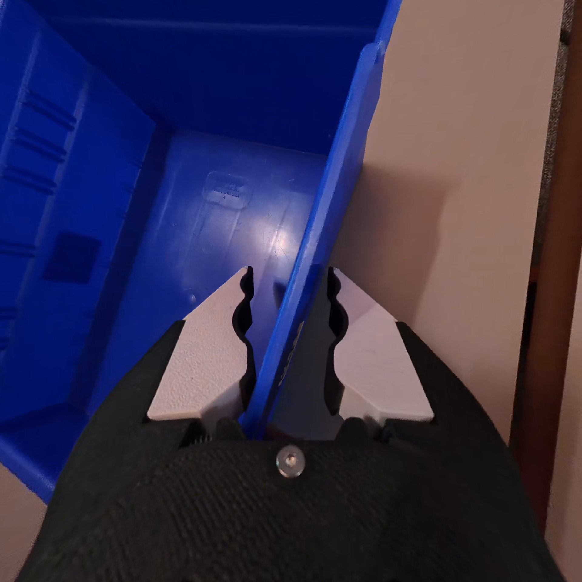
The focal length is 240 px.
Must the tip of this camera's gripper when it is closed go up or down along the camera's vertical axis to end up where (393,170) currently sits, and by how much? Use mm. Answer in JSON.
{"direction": "up", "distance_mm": 64}

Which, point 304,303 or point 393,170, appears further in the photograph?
point 393,170

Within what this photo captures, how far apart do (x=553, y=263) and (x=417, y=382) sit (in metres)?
0.135

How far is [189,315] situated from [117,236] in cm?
17.6

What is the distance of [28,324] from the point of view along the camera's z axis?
0.182 metres

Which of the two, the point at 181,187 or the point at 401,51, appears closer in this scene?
the point at 401,51

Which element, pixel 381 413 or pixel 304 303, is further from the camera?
pixel 304 303

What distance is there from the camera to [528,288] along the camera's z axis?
0.461 feet

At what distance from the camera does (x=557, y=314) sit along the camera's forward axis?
0.133 metres

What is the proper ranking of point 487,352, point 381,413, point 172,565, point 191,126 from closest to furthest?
point 172,565, point 381,413, point 487,352, point 191,126

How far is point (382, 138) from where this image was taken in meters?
0.161

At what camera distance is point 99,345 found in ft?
0.720

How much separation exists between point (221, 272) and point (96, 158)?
5.02 inches

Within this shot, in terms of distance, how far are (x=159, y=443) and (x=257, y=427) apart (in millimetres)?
35

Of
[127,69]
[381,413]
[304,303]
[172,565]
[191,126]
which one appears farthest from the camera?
[191,126]

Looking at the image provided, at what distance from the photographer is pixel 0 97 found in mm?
138

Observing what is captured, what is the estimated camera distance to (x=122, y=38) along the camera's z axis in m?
0.138

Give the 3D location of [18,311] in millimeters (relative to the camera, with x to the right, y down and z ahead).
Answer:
(-195, 15, 174)

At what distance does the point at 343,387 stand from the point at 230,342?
39 mm

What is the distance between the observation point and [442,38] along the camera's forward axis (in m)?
0.155

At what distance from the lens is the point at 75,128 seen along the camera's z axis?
17.0cm

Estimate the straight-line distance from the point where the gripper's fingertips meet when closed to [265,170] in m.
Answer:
0.083

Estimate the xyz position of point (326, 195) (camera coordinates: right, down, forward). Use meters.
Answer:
(0.011, -0.029, 0.074)

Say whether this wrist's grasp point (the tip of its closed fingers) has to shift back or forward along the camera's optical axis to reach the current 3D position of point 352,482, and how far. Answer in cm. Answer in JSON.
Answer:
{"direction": "back", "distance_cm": 10.6}

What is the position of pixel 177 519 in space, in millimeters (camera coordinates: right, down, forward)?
(-20, 39, 42)

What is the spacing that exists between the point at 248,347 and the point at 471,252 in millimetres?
142

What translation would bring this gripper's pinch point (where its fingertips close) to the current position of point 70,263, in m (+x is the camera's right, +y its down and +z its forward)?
(-0.174, -0.007, 0.039)
